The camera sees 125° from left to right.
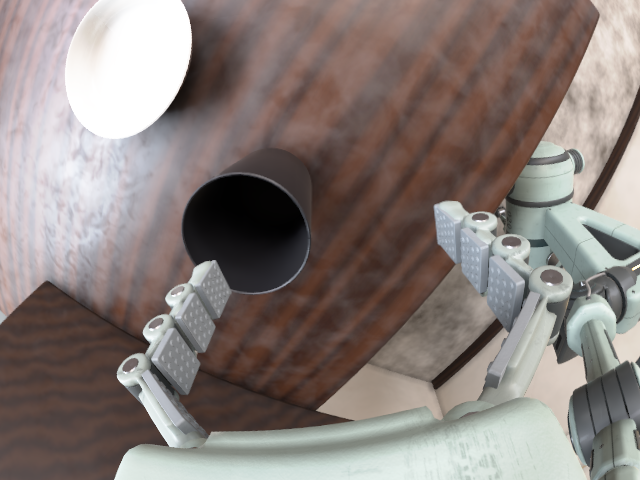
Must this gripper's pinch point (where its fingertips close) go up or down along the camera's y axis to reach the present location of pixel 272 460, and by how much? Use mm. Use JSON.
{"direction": "down", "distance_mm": 29}

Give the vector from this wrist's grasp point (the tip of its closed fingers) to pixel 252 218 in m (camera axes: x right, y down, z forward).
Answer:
(-0.084, -0.031, 0.193)

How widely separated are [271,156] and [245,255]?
0.098 metres

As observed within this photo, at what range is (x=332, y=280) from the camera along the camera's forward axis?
39.2cm

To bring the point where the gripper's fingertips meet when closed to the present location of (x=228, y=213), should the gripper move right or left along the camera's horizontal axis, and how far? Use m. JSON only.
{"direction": "left", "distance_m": 0.102}

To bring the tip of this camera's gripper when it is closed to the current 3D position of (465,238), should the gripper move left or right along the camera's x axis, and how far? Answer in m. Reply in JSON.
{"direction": "right", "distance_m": 0.054}

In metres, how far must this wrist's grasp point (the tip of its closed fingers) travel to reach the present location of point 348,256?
0.229

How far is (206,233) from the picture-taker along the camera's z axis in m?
0.249

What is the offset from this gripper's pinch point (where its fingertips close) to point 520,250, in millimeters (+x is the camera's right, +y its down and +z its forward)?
(66, -2, -65)

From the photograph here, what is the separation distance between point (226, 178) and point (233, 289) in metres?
0.120

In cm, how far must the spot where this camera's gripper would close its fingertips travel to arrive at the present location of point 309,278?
24.6

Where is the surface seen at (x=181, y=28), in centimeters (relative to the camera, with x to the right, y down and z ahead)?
(-15.0, -22.9, 23.4)

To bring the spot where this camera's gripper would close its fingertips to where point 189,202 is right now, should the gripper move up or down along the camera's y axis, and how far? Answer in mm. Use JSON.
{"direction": "up", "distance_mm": 33}

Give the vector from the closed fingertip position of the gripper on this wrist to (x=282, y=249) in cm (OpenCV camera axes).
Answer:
(-4.0, 0.3, 13.7)

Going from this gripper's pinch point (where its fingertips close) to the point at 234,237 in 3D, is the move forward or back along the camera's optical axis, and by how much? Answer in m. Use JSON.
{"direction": "forward", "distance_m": 0.143}

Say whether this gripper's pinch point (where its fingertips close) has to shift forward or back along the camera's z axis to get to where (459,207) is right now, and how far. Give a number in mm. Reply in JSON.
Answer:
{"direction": "back", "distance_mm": 23}

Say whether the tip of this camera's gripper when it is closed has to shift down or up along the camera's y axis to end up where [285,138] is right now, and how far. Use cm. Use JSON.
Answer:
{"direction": "up", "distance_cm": 11.8}

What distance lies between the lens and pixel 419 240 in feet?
1.201

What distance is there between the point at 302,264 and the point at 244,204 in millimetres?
151

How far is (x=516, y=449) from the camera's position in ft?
0.086
